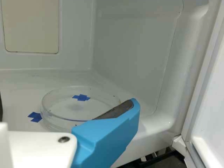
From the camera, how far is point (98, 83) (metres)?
0.343 metres

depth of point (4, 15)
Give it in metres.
0.316 metres

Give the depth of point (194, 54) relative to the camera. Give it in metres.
0.168 metres

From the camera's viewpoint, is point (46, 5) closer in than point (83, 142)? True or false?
False

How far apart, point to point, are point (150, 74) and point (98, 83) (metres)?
0.145 metres

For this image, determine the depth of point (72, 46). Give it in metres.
0.387 metres

